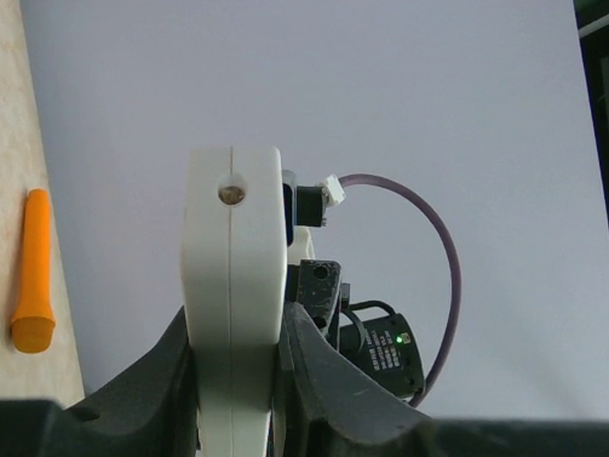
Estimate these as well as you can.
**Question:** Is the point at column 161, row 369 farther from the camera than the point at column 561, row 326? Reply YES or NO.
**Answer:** NO

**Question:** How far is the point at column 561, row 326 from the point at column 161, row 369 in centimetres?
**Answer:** 101.6

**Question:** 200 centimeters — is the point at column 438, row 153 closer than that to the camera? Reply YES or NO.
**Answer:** YES

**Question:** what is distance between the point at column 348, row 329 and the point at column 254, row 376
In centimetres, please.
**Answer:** 23.6

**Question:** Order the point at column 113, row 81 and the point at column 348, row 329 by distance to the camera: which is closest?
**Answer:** point at column 348, row 329

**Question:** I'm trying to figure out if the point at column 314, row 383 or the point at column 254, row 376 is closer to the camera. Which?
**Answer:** point at column 314, row 383

